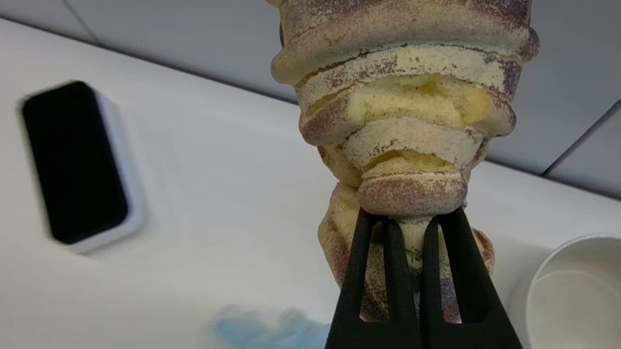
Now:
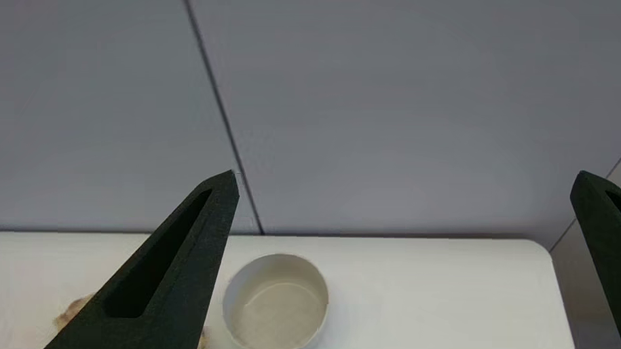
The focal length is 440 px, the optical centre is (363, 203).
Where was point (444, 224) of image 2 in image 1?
out of view
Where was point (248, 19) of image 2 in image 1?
out of view
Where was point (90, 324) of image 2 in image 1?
on the gripper
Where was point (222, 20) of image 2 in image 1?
out of view
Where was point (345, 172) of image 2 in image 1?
out of view
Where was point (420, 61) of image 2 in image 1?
out of view
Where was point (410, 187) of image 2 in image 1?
out of view
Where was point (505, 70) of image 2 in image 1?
out of view
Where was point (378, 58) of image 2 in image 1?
out of view
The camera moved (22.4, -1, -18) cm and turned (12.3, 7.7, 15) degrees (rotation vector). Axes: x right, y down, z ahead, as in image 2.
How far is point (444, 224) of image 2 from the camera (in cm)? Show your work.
Match in image 1: out of view, so can't triangulate
Depth ~ 57.0 cm
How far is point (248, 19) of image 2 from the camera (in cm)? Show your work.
Match in image 1: out of view, so can't triangulate
Depth ~ 33.4 cm
